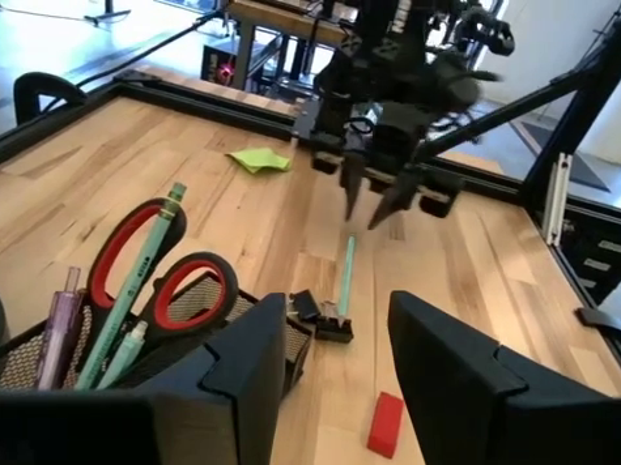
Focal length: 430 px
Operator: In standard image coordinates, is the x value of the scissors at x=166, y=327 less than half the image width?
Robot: Yes.
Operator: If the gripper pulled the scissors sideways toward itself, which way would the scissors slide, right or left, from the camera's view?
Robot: Right.
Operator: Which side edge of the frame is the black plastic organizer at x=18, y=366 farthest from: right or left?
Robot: Right.
